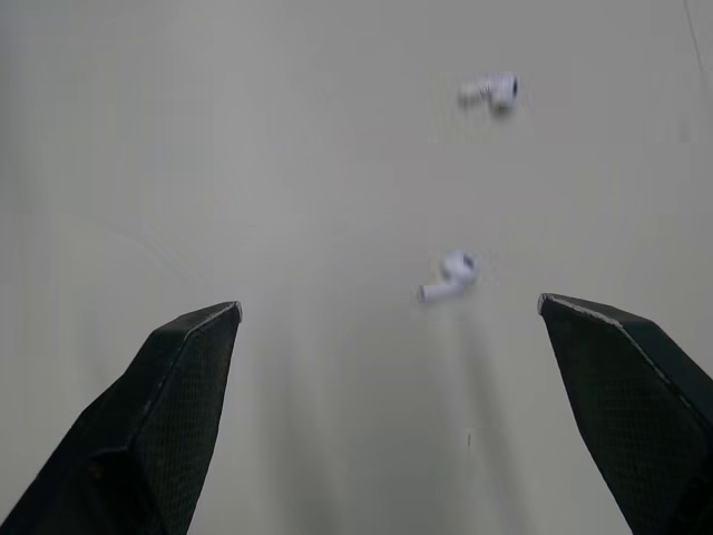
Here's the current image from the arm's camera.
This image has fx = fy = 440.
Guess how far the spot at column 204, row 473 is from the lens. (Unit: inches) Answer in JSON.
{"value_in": 3.1}

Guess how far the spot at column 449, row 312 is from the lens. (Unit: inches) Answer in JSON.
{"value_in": 8.1}

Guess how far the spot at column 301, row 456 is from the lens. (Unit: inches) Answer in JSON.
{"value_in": 7.2}

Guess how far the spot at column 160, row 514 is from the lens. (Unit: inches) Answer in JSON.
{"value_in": 2.5}

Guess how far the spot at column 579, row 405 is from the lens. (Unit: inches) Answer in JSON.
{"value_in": 3.4}

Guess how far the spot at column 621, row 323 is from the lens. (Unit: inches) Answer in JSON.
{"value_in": 2.9}

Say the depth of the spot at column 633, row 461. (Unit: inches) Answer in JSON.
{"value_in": 2.7}

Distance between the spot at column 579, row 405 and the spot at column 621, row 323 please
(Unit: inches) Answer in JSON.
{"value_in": 0.9}

